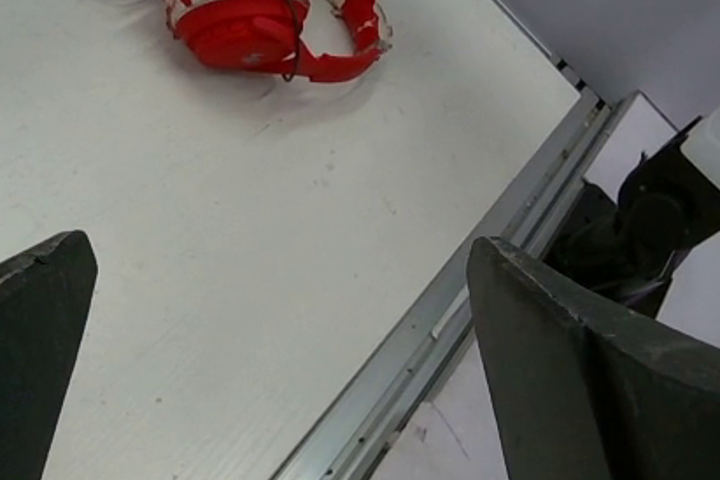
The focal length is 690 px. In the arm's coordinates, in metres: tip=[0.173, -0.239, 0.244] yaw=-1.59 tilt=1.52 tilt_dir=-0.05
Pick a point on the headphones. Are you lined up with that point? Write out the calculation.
Headphones: pixel (251, 7)
Going straight down, the gripper lands at: (54, 468)
Gap right in the picture ≈ 0.048 m
Gap up in the picture ≈ 0.261 m
Picture right, in the arm's axes = (cos(yaw), sin(yaw)) = (cos(-1.59), sin(-1.59)) = (-0.019, -1.000)
Picture up, in the arm's axes = (-sin(yaw), cos(yaw)) = (1.000, -0.019)
Move = gap right × picture right + gap up × picture up = 0.048 × (-0.019, -1.000) + 0.261 × (1.000, -0.019) = (0.260, -0.053) m
Goal = tip + move = (0.173, -0.239) + (0.260, -0.053) = (0.433, -0.292) m
Distance to move = √(0.260² + (-0.053)²) = 0.265 m
Lined up (within 0.02 m)? 0.265 ≥ 0.02, so no
